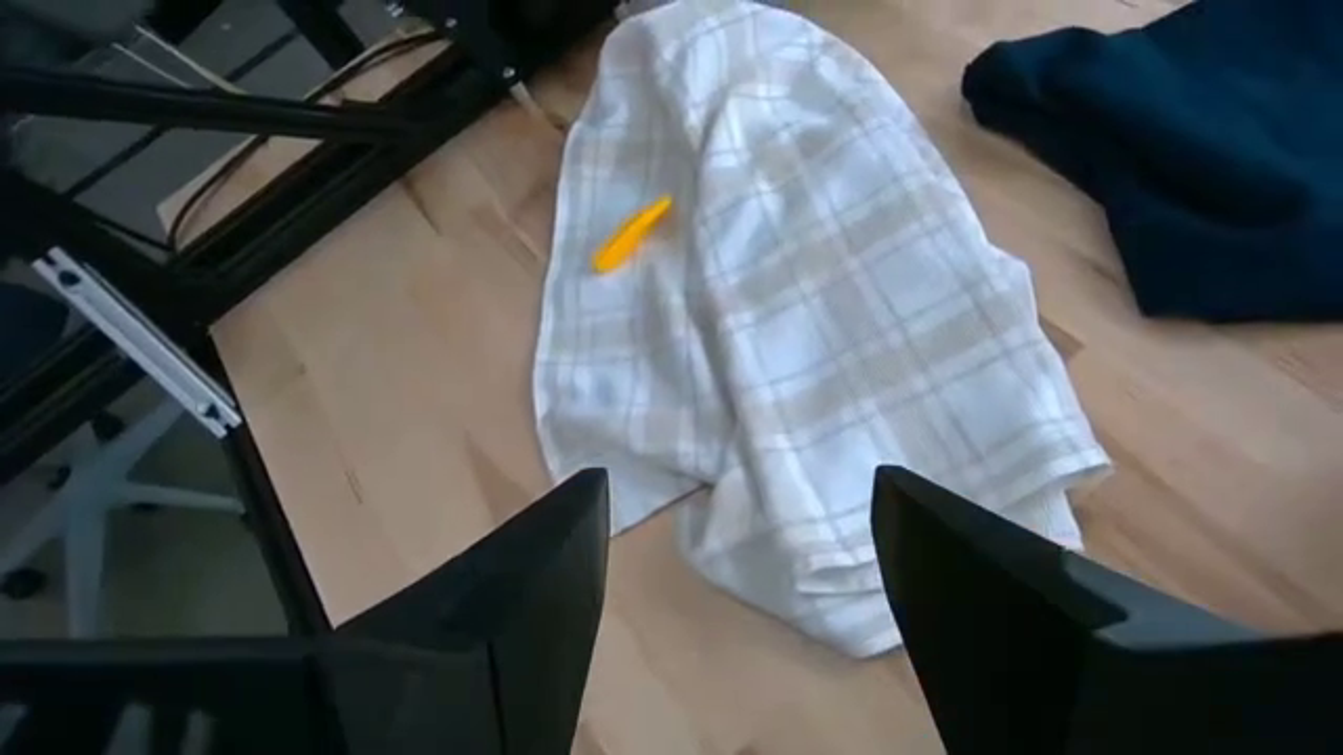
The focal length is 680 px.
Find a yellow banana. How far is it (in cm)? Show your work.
Pixel: (628, 238)
Edge pixels: (597, 271), (668, 200)
Span in the image = sqrt((668 - 597)^2 + (271 - 200)^2) = 100 px
Real span ≈ 6.4 cm
Distance = focal length * real span / span in the image = 680 * 6.4 / 100 = 43.5 cm
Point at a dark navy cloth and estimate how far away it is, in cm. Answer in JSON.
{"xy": [1176, 145], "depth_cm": 33.8}
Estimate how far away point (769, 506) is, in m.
0.313
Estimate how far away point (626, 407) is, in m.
0.383
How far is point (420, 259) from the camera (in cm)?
50.3
